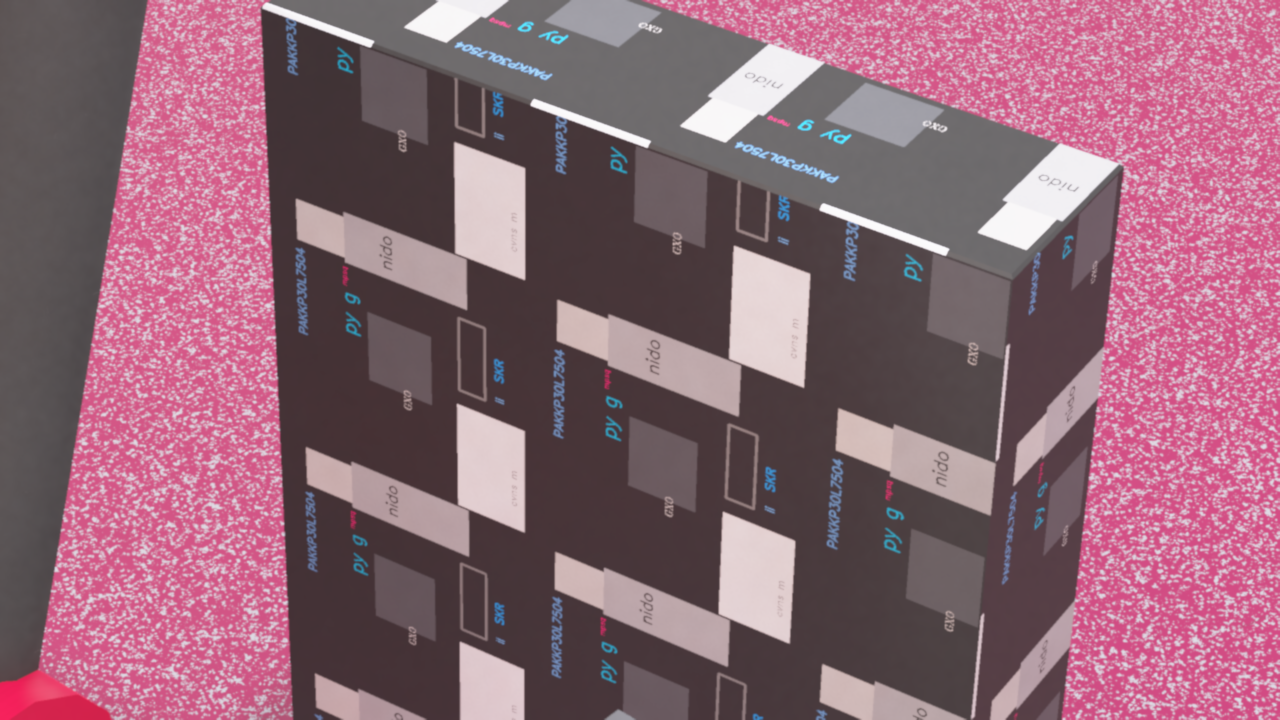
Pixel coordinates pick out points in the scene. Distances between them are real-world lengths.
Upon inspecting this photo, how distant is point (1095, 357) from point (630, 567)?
0.132 m

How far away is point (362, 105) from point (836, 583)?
0.532ft

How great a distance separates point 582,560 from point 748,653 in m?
0.050

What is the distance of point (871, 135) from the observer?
879mm

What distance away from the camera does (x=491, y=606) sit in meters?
0.986

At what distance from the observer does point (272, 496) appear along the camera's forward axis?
1.213 meters

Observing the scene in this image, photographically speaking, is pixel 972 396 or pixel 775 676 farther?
pixel 775 676

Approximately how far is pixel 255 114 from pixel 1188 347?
354 mm

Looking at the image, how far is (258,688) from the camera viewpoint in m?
1.138

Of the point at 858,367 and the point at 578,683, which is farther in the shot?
the point at 578,683

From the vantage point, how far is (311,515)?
1.008 meters

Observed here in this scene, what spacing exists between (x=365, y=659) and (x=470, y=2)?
0.199 m

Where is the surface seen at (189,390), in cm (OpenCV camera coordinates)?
(-14.9, 1.0, 125.8)

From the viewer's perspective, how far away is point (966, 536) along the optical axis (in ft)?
2.891

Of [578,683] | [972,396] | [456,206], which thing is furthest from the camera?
[578,683]

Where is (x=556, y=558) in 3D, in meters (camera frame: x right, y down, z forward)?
(-0.021, 0.050, 0.963)

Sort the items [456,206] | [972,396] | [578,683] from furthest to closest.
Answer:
1. [578,683]
2. [456,206]
3. [972,396]

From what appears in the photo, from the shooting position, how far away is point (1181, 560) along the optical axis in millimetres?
1196

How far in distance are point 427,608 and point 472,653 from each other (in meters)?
0.017

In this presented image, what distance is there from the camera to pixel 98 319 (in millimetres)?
1289

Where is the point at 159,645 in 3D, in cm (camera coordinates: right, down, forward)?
(-14.5, 8.6, 115.3)

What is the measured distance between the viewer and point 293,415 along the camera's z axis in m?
0.991

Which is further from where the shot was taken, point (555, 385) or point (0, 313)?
point (555, 385)
